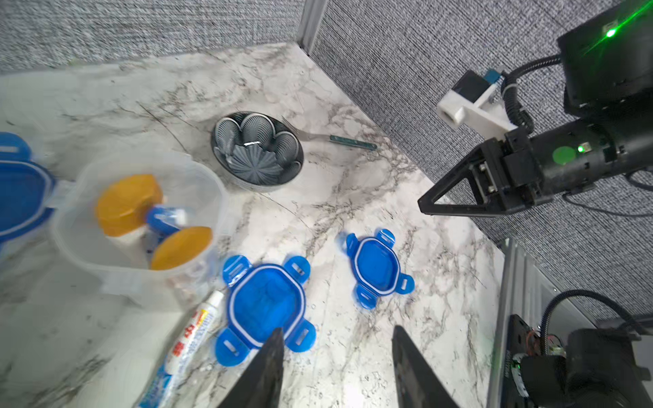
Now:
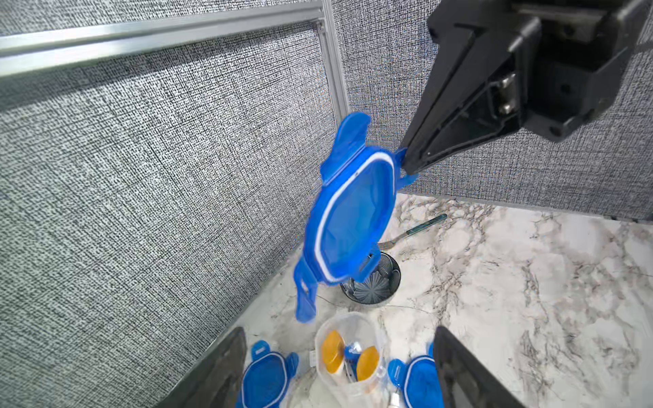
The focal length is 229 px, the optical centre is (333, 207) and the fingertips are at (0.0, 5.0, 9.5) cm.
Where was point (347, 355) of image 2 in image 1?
[152, 221]
